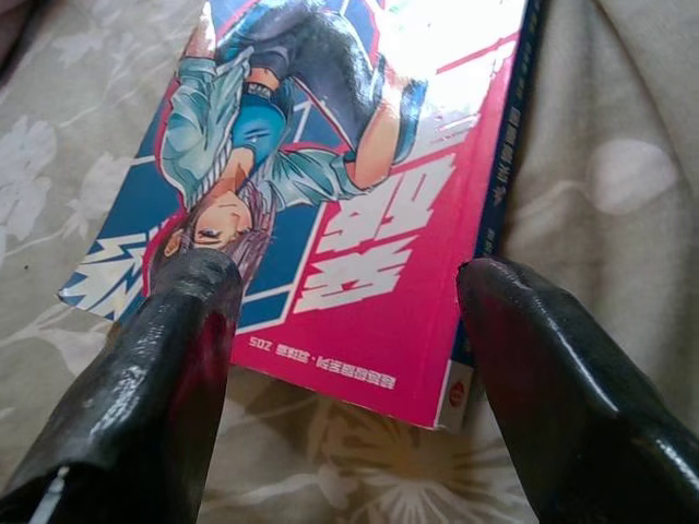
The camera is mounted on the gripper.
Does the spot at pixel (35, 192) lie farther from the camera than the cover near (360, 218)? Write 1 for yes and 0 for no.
1

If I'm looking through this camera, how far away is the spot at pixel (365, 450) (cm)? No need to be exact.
Around 12 cm.

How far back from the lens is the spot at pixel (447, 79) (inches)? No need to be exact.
5 in from the camera.

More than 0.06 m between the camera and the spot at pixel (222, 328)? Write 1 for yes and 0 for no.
1

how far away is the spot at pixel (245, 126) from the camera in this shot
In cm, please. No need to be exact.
17 cm or so.

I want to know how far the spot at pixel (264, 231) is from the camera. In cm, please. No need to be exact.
Close to 15 cm.

